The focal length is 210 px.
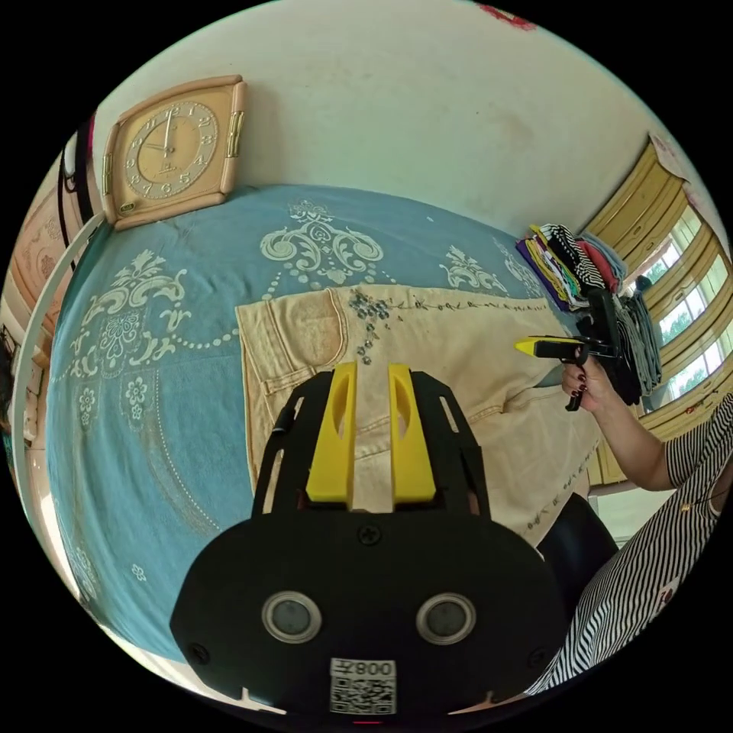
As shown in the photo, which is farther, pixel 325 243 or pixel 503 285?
pixel 503 285

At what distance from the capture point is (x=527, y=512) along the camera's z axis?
30.3 centimetres

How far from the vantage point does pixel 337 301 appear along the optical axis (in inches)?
14.02

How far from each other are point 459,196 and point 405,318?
0.889 m

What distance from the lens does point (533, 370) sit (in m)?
0.471

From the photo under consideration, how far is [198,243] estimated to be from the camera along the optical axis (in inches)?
13.80

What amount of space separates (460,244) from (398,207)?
0.271 meters

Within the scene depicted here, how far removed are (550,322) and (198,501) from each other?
1.155 m

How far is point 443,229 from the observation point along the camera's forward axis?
685 mm

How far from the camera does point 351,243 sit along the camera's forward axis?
1.580 ft

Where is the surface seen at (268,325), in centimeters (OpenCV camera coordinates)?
(-15.5, -7.1, 30.5)

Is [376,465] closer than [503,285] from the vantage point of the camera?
Yes

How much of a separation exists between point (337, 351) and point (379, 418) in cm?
12.0

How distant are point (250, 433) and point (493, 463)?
0.397m

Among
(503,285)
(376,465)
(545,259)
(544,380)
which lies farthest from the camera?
(545,259)

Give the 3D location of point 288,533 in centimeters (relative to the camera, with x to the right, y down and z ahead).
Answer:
(-2.2, 4.4, 4.6)

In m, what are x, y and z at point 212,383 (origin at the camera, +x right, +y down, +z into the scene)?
(-0.229, 0.018, 0.265)

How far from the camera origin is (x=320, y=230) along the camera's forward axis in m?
0.473

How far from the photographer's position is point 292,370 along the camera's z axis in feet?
0.969

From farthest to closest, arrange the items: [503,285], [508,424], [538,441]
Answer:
[503,285] > [538,441] > [508,424]

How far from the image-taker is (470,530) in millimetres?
46

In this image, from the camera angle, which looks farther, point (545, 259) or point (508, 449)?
point (545, 259)

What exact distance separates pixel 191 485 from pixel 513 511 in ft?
1.741
